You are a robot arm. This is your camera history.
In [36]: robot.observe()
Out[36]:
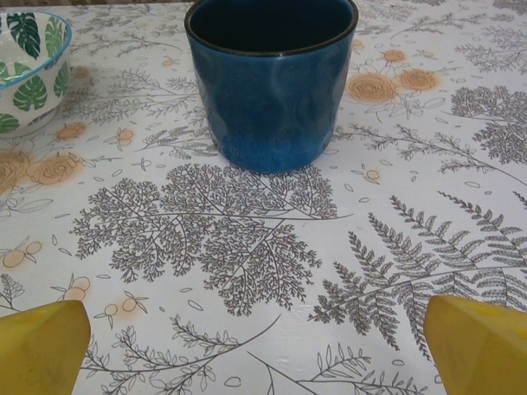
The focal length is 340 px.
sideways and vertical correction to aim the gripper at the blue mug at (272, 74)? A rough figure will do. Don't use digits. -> One centimetre right, then five centimetres up.
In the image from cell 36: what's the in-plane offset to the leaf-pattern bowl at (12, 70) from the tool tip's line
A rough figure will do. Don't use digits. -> Twenty centimetres left, then four centimetres up.
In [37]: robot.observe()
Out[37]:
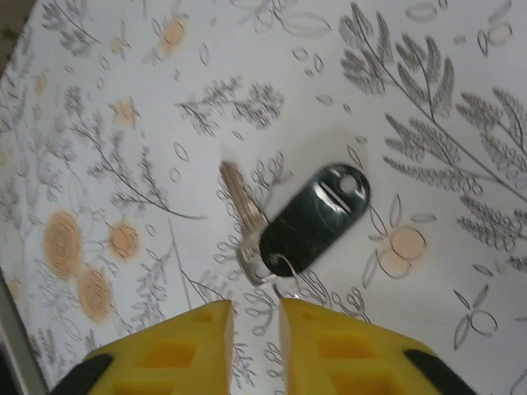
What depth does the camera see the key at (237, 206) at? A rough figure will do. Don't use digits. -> Fourteen centimetres.
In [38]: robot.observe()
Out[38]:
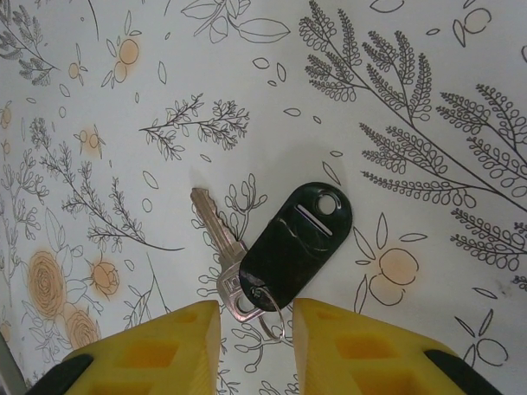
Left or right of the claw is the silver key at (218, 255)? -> Left.
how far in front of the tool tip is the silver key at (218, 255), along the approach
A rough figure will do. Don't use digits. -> Four centimetres.
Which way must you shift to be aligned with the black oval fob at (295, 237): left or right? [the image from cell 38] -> Right.
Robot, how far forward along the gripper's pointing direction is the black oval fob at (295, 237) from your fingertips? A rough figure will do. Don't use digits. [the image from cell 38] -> Two centimetres.
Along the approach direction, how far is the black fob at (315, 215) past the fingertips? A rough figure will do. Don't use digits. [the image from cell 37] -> Three centimetres.
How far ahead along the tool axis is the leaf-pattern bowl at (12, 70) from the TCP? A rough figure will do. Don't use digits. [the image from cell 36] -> Twenty-three centimetres.
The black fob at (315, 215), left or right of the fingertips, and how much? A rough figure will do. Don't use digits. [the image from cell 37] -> Two centimetres right.
